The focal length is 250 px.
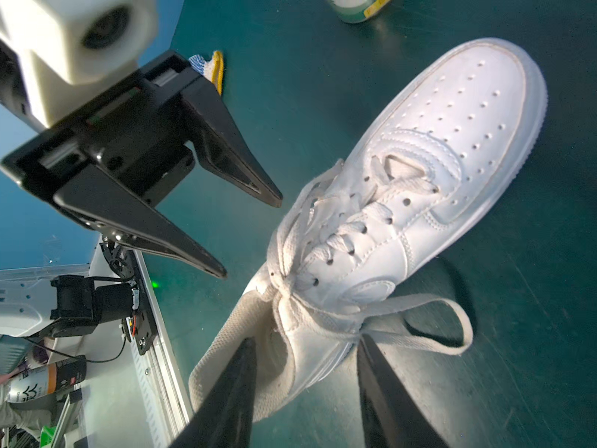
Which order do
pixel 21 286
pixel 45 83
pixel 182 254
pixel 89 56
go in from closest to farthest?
pixel 89 56, pixel 45 83, pixel 182 254, pixel 21 286

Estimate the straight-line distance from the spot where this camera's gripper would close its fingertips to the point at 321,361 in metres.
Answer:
0.06

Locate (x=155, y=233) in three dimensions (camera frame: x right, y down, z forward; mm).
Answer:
(-68, 4, 121)

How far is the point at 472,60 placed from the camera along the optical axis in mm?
129

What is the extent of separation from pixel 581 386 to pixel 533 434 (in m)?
0.04

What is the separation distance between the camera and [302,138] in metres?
0.27

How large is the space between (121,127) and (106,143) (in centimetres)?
1.0

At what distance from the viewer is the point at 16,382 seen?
64.5cm

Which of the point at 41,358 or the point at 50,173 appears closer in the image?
the point at 50,173

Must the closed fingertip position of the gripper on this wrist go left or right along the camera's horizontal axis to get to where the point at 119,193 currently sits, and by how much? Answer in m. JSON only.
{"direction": "left", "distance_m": 0.083}

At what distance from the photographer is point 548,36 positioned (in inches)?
5.63

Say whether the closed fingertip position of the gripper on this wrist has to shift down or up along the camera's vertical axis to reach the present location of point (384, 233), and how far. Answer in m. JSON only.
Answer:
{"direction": "up", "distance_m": 0.039}

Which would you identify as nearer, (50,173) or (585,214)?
(50,173)

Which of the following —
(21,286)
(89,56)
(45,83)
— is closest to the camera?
(89,56)

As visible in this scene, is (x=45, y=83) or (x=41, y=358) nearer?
(x=45, y=83)

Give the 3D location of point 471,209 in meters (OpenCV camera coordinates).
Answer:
(0.090, -0.007, 0.128)

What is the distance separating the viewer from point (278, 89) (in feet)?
0.95

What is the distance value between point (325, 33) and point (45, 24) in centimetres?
24.8

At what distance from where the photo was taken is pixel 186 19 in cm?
44.5

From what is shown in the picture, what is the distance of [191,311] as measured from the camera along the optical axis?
0.40 metres

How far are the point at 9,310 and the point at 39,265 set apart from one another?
0.44 meters

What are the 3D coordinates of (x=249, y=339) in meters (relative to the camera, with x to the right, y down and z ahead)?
(-0.017, 0.038, 0.092)

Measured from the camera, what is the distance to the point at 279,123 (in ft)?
0.94

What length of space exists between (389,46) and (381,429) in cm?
24.3

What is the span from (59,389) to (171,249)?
2.881 ft

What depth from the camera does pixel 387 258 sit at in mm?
135

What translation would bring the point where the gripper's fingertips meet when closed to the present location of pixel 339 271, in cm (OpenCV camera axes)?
(2.2, -2.1, 3.9)
